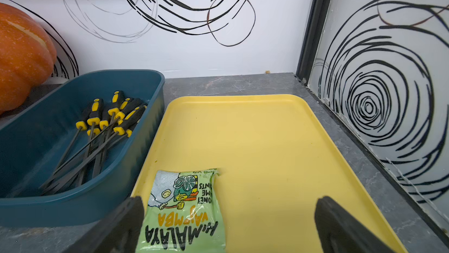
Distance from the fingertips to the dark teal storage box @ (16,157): 306 millimetres.
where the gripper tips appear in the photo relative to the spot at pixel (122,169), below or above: Below.
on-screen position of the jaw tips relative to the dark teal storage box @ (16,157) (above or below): Below.
